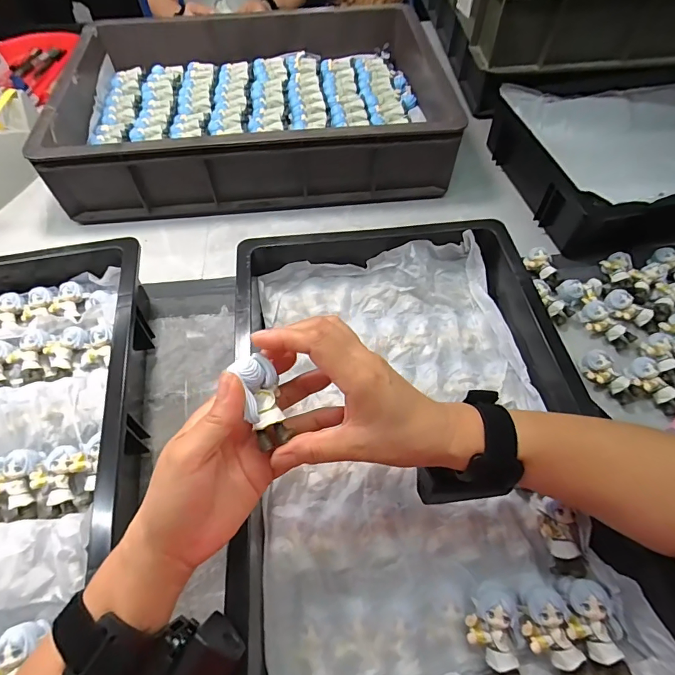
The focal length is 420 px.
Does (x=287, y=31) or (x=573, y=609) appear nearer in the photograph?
(x=573, y=609)

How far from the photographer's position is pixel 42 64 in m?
0.769

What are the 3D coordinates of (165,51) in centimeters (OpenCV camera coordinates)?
(-29.3, -48.7, 69.3)

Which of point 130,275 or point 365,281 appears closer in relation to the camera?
point 130,275

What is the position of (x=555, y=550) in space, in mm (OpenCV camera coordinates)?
(173, 169, 339)

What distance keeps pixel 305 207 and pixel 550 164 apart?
12.61 inches

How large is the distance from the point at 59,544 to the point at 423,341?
0.368 m

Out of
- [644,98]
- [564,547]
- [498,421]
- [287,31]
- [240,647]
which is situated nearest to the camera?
[240,647]

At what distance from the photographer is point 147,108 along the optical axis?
639 millimetres

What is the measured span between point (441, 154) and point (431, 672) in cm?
55.7

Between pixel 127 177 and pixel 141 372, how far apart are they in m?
0.259

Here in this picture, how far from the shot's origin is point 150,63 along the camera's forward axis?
692 mm

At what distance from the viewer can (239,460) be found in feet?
0.894

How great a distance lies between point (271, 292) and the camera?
1.567 feet

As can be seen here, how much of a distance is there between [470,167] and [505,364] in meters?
0.345

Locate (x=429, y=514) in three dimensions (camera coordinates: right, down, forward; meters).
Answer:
(0.078, 0.150, 0.362)

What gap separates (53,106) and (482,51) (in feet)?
1.930

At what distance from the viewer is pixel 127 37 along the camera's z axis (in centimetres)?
66.9

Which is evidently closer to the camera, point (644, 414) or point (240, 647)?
point (240, 647)

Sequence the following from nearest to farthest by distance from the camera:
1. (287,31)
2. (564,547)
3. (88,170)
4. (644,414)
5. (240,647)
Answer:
(240,647)
(564,547)
(644,414)
(88,170)
(287,31)

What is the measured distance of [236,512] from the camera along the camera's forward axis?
0.266 meters

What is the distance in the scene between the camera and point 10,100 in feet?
1.969

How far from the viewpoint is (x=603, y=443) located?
0.276 metres
